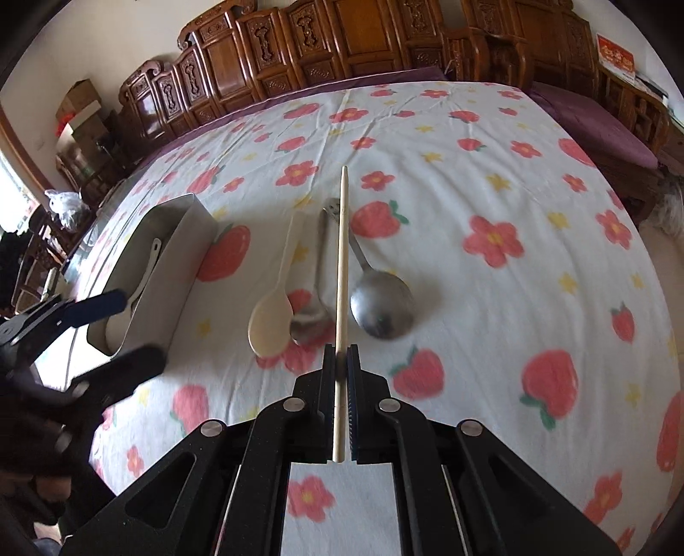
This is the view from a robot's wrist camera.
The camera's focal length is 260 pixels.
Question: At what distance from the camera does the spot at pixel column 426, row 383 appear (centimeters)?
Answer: 15.4 centimeters.

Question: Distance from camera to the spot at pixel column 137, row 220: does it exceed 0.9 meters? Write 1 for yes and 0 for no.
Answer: 0

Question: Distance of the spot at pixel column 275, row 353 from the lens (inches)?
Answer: 7.2 inches.

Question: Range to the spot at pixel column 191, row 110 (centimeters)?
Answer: 108.8 centimeters.

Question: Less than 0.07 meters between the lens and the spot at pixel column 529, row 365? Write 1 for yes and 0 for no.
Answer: 0

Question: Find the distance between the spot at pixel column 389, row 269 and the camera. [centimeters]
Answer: 20.5 centimeters.

